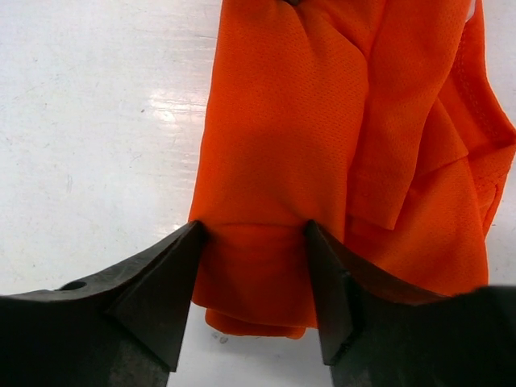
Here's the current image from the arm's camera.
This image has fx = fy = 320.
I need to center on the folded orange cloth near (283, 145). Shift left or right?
Right
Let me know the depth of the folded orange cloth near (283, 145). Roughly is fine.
13 cm
